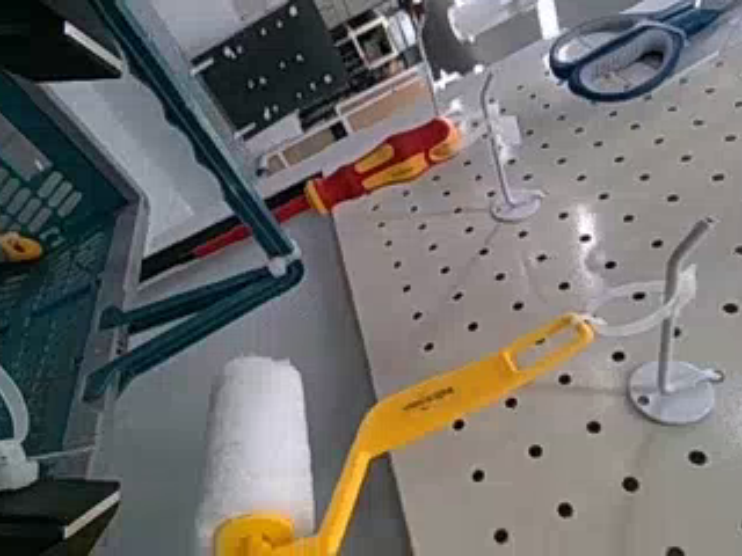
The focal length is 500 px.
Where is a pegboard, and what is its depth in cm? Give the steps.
Pixel: (272, 70)
Opposite edges: (218, 99), (329, 38)
Apparent size = √((329 - 218)² + (99 - 38)²) = 127 px
True size ≈ 107.9 cm
Distance = focal length · true size / apparent size = 500 · 107.9 / 127 = 424.8 cm
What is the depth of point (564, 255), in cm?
31.0
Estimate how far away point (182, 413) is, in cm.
40.2
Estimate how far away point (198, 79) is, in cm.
415.0
